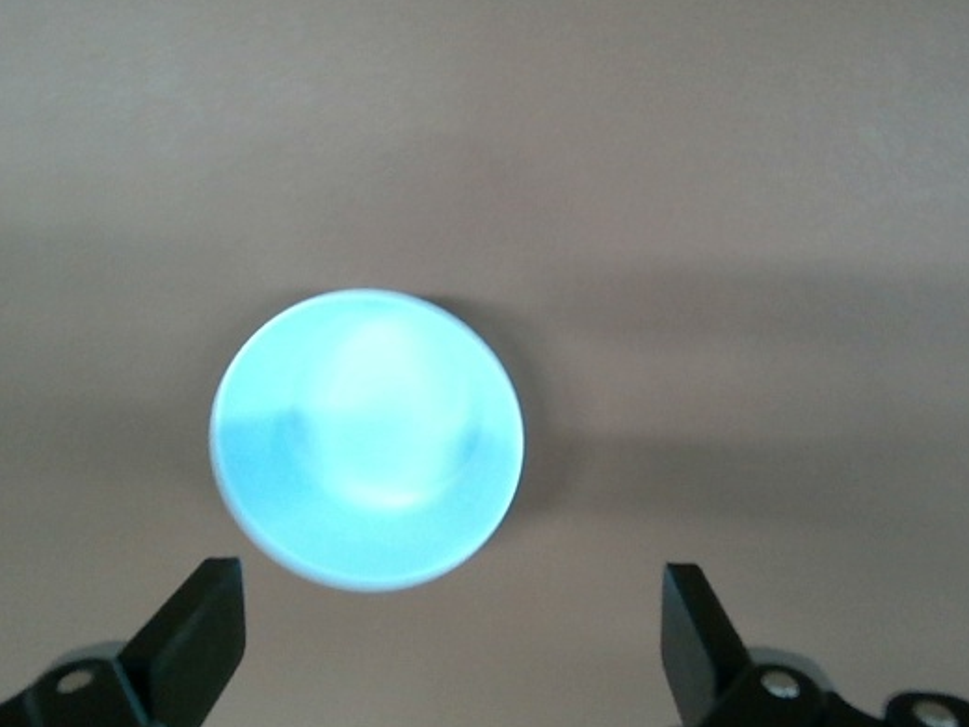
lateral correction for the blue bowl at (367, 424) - left
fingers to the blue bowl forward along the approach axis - 5.9 inches
